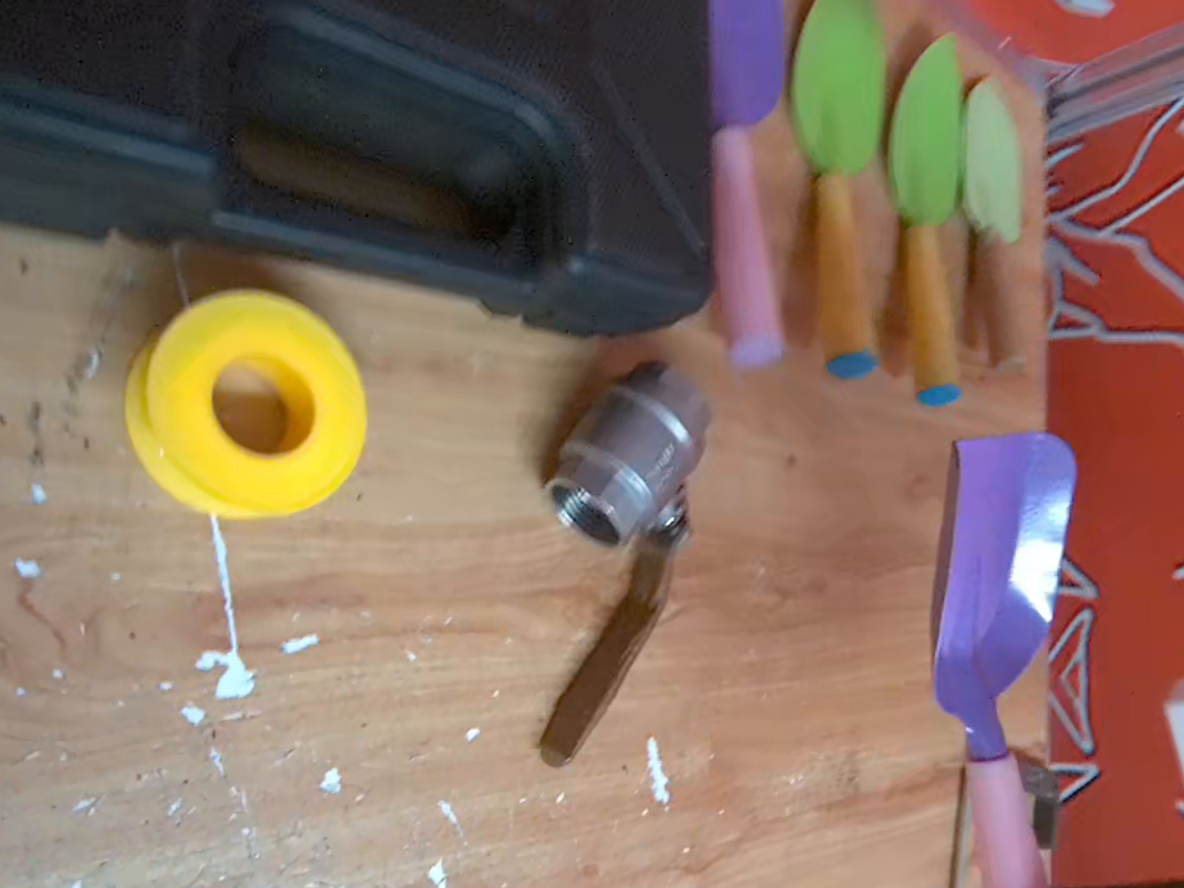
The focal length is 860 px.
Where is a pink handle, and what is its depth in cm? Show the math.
Position in the image: (745, 284)
Opposite edges: (723, 129), (757, 366)
Size in the image = √((757 - 723)² + (366 - 129)²) = 239 px
Actual size ≈ 10.4 cm
Distance from the camera = focal length × actual size / size in the image = 860 × 10.4 / 239 = 37.4 cm
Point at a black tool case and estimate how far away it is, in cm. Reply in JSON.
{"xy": [327, 37], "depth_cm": 21.8}
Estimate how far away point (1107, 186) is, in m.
0.692
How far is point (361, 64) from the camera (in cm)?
22.8
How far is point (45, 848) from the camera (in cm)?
22.7
